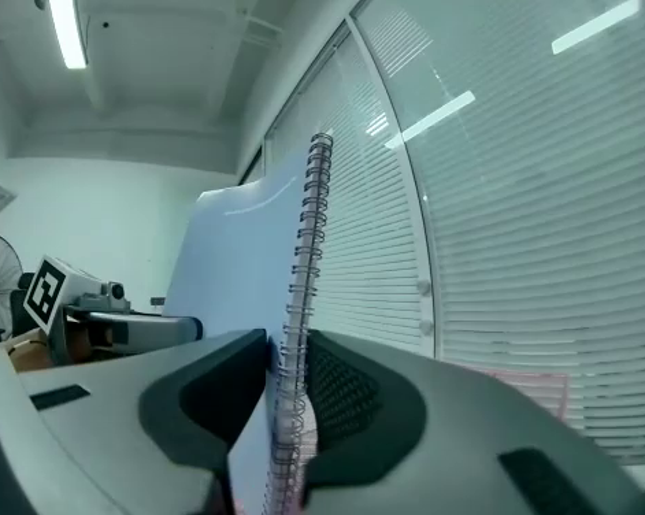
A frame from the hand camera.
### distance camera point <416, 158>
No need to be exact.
roughly 20 in

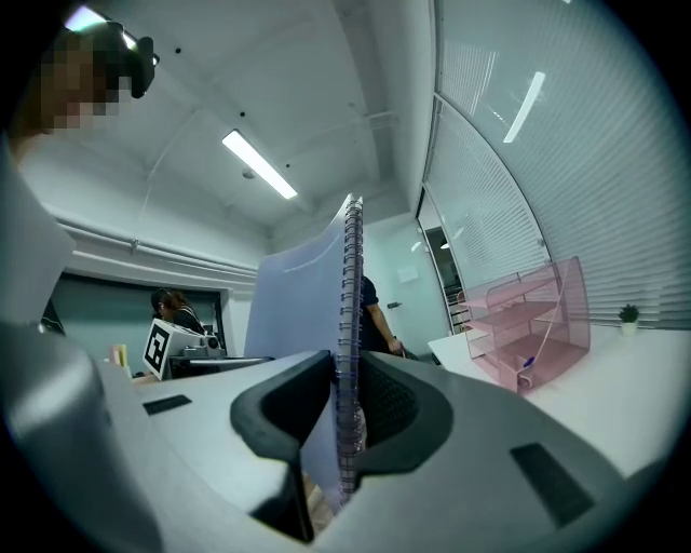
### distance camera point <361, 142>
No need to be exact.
roughly 74 in

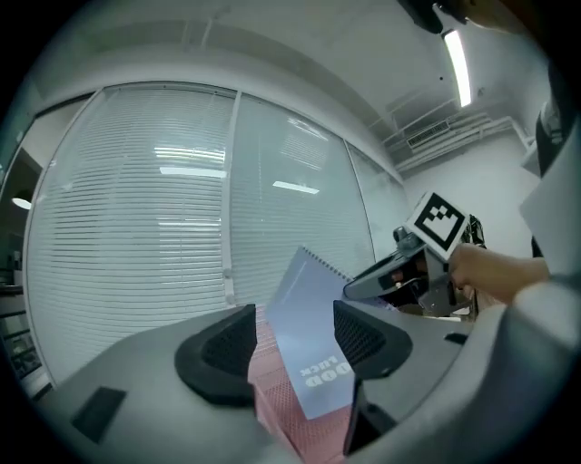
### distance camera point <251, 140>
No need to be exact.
roughly 25 in

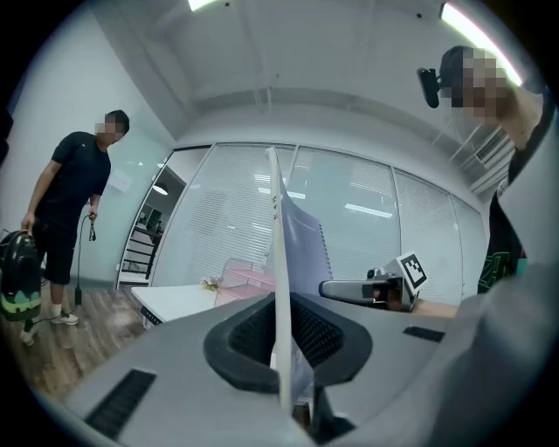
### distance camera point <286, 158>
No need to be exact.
roughly 49 in

